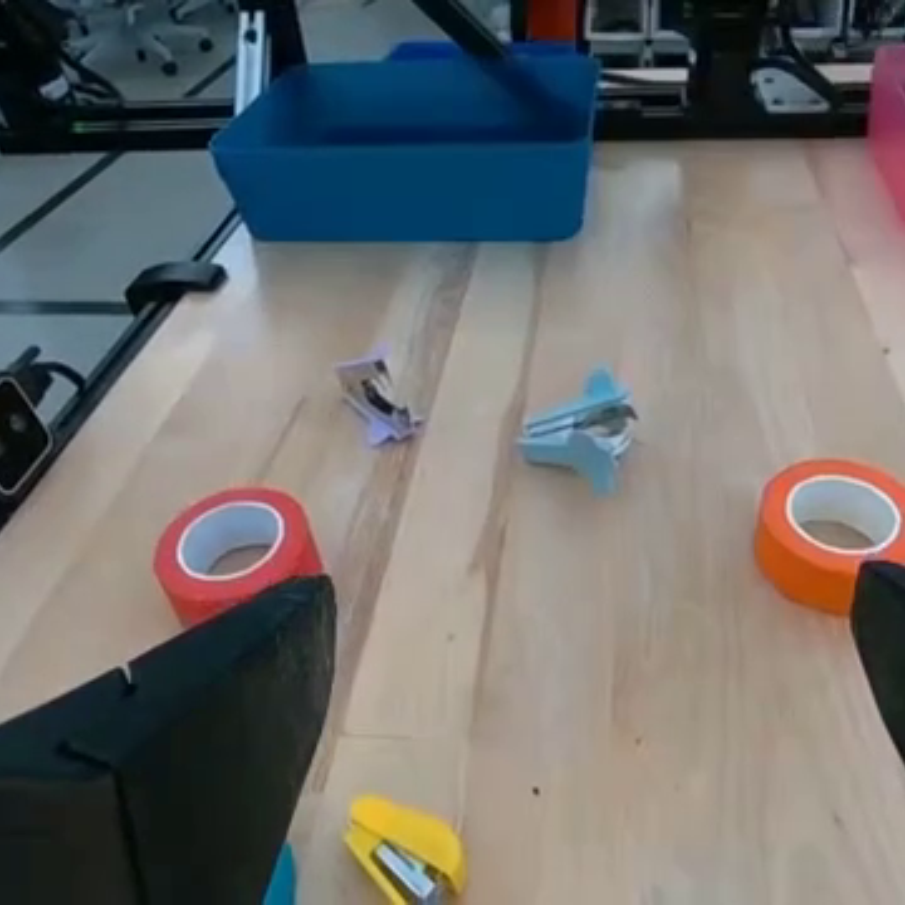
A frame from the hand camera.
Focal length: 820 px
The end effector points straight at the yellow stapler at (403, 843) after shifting 0.044 m left and 0.134 m down.
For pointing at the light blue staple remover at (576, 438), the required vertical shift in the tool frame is down.
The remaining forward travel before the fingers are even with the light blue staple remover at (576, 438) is 0.240 m.
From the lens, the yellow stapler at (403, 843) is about 0.237 m away.
